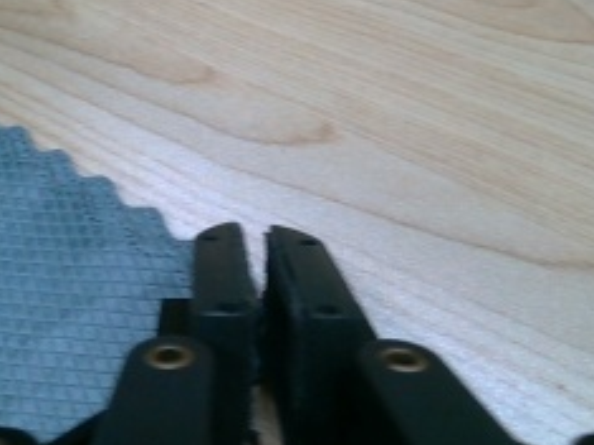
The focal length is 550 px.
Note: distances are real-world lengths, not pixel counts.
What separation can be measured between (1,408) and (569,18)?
0.534 feet

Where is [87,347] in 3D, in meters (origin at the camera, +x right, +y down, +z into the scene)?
(-0.036, 0.022, 0.089)

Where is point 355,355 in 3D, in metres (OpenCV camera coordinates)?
(0.007, 0.017, 0.072)

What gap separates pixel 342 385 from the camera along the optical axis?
0.246 feet

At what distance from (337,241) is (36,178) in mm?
64

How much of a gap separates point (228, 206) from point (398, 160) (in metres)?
0.041

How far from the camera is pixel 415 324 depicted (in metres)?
0.114

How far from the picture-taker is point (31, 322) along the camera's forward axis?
90 mm

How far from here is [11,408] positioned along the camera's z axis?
0.084 metres

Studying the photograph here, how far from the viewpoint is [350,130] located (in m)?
0.135

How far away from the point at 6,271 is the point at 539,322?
0.104m

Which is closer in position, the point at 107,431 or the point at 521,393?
the point at 107,431

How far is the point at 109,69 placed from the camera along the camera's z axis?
0.453ft

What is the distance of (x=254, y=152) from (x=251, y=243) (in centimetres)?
2.4

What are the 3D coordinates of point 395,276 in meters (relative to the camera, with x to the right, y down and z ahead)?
(0.020, 0.011, 0.119)

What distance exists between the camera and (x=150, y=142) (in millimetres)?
129

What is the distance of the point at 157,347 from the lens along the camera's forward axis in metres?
0.067

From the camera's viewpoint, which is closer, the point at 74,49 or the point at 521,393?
the point at 521,393

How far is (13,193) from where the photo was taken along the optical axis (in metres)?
0.103

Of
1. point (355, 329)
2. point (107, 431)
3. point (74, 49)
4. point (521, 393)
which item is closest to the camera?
point (107, 431)

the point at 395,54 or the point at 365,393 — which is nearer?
the point at 365,393

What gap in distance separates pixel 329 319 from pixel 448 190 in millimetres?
66

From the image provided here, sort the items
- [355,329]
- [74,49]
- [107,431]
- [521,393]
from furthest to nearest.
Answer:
[74,49], [521,393], [355,329], [107,431]
